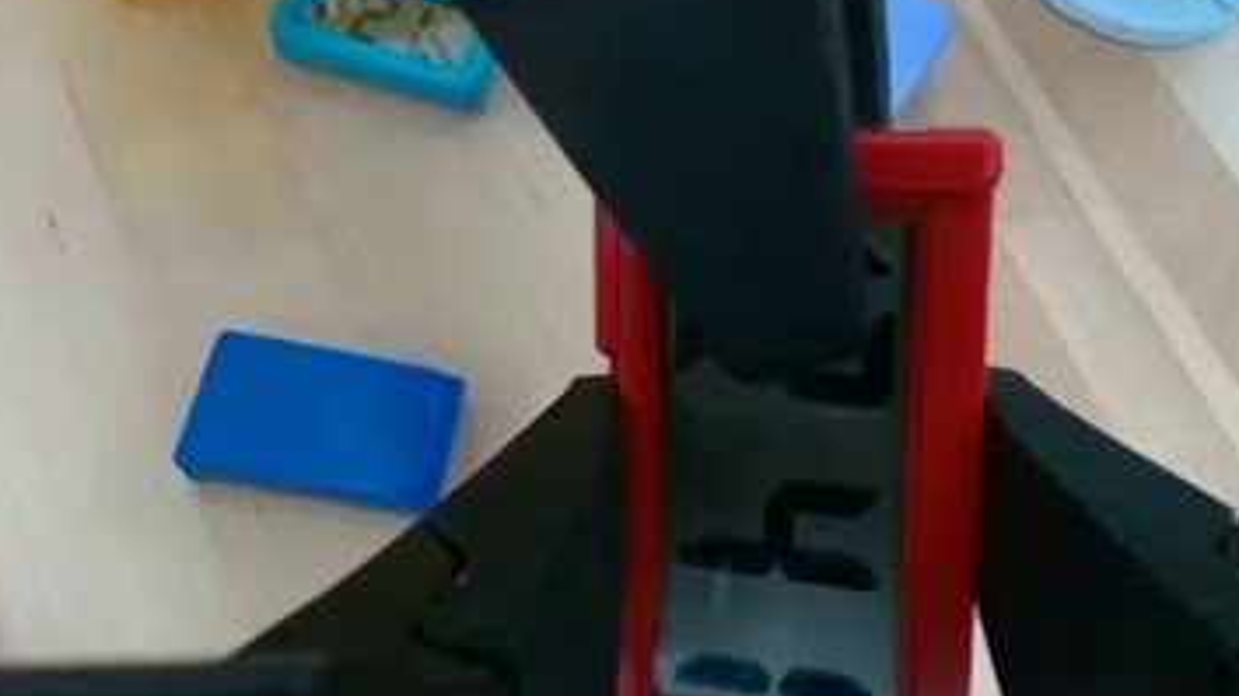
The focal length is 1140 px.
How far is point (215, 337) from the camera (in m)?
0.293
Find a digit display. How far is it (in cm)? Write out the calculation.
Pixel: (785, 452)
Edges: (665, 471), (900, 479)
Size in pixels = √((900 − 665)² + (479 − 471)²) = 235 px
Actual size ≈ 2.0 cm
Depth = focal length × actual size / size in pixels = 1140 × 2.0 / 235 = 9.7 cm
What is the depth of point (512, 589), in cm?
6.6
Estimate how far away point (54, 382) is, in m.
0.280
